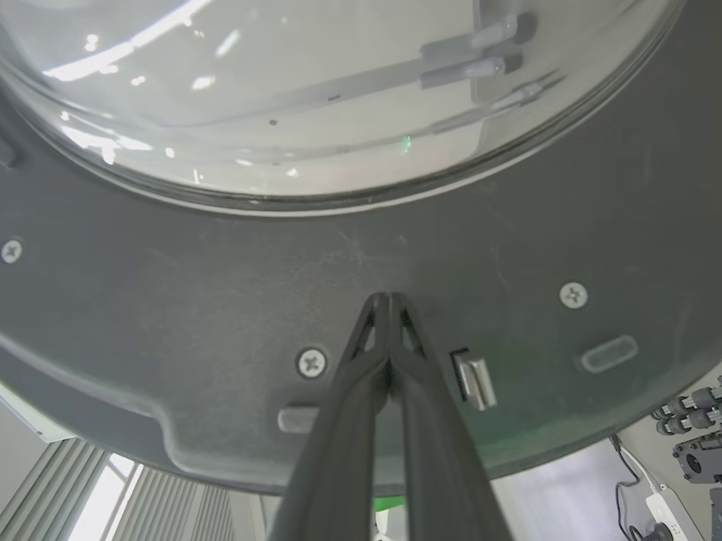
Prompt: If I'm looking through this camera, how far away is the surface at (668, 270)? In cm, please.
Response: 10.6 cm

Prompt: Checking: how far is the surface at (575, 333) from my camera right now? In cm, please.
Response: 10.5 cm

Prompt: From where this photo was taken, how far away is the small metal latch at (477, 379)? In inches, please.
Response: 4.2 in

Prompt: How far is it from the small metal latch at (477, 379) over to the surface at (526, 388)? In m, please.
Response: 0.014 m

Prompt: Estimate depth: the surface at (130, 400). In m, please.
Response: 0.111 m

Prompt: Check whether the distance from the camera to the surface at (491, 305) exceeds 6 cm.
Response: yes

